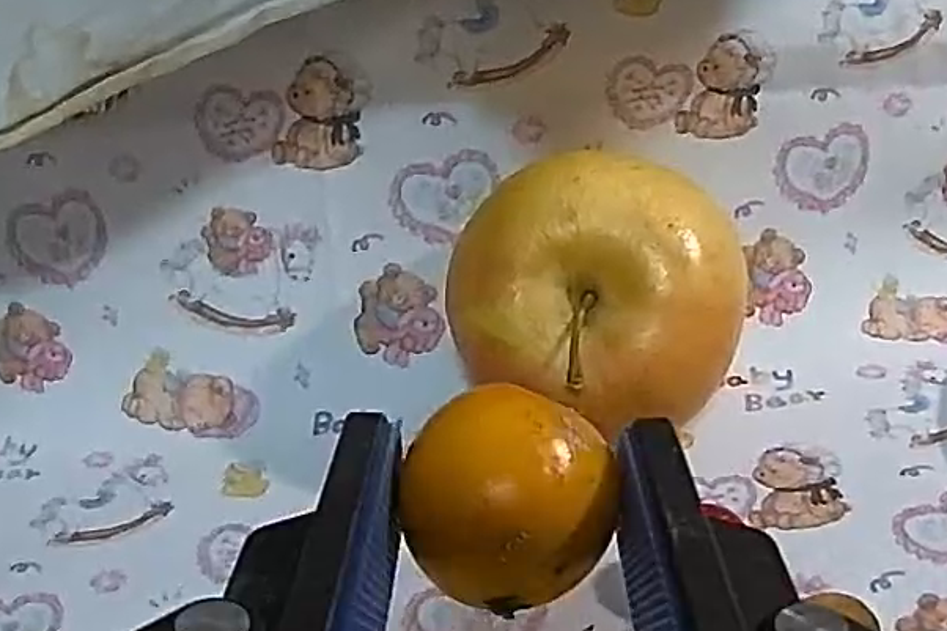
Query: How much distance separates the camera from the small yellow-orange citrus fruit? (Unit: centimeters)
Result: 10.7 cm
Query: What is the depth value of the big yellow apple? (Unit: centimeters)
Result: 26.3 cm
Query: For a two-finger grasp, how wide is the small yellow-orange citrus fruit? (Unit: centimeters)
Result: 2.6 cm
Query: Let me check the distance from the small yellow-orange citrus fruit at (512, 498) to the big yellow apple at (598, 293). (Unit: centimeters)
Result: 15.9 cm
